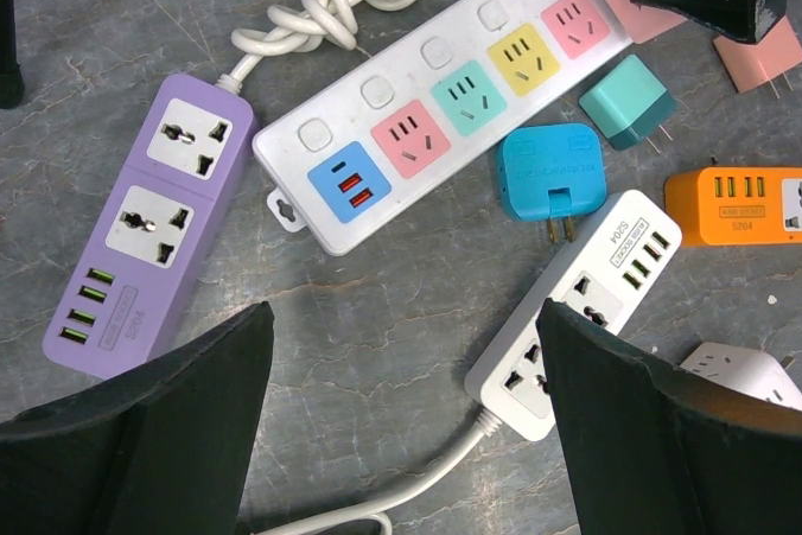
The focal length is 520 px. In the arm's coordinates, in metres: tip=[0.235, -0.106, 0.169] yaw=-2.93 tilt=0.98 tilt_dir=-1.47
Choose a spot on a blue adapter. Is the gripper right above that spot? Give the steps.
Blue adapter: at (551, 166)
Spot straight below the gripper: (365, 307)
Offset right in the image ~ 0.110 m
Offset up in the image ~ 0.086 m
Image right, in the arm's axes = (cos(yaw), sin(yaw)) = (cos(-2.93), sin(-2.93)) = (-0.978, -0.210)
Image up, in the arm's axes = (-sin(yaw), cos(yaw)) = (0.210, -0.978)
Move = offset right * image right + offset up * image up = 0.110 * (-0.978, -0.210) + 0.086 * (0.210, -0.978) = (-0.090, -0.107) m
Target = tip + move = (0.235, -0.106) + (-0.090, -0.107) = (0.145, -0.213) m
Distance to move = sqrt((-0.090)**2 + (-0.107)**2) = 0.140 m
Lined up (within 0.02 m)? 0.140 >= 0.02, so no
